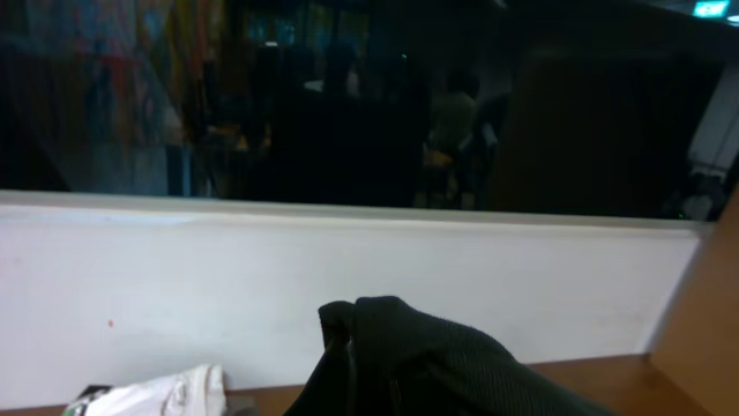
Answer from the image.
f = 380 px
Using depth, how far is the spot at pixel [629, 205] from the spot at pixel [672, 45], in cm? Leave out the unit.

35.4

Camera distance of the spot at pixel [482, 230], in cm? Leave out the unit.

74.1

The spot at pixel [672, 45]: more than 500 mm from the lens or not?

Yes.

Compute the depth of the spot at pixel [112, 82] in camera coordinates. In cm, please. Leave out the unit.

54.6

